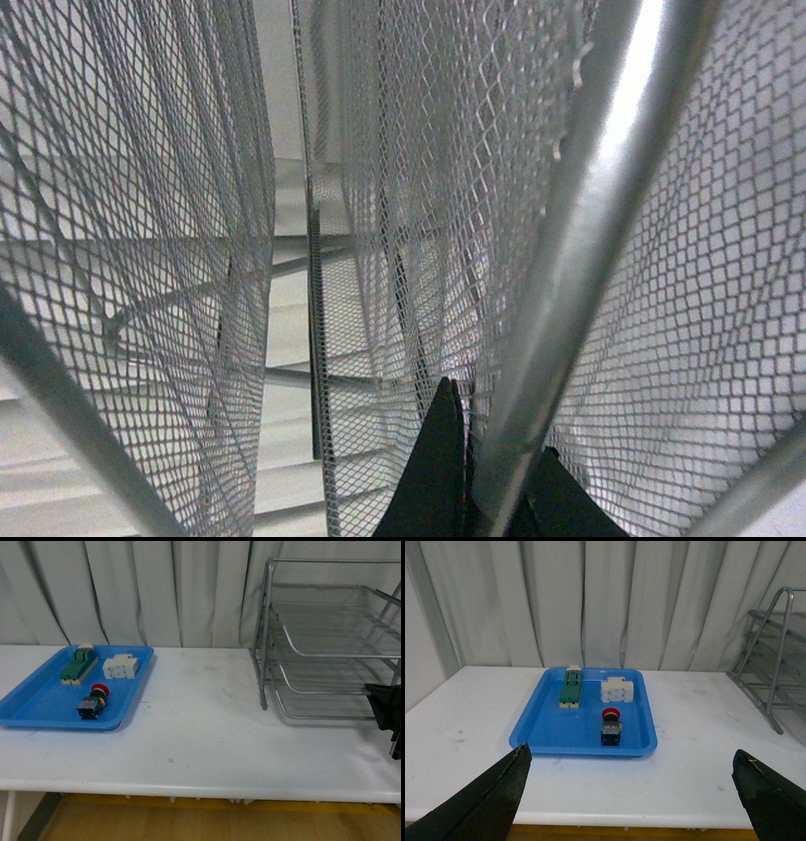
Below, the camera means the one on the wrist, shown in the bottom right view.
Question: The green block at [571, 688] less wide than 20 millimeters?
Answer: No

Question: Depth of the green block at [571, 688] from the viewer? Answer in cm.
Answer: 59.0 centimeters

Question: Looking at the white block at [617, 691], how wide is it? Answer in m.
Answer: 0.073 meters

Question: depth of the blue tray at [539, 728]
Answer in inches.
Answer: 19.9 inches

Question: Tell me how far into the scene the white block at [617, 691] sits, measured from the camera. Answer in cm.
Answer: 57.7 centimeters

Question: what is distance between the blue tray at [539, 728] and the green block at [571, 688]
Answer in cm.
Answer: 13.1 centimeters

